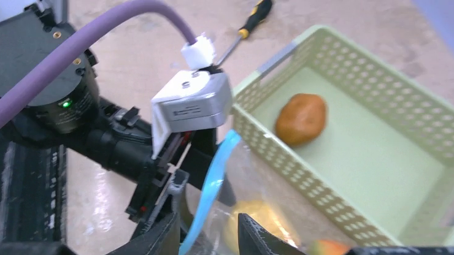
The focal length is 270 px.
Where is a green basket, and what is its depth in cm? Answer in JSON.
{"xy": [378, 173], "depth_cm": 38.8}
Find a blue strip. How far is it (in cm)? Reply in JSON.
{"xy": [214, 179], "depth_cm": 23.3}
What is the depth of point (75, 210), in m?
0.36
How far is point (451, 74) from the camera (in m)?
0.48
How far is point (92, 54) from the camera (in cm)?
18.3
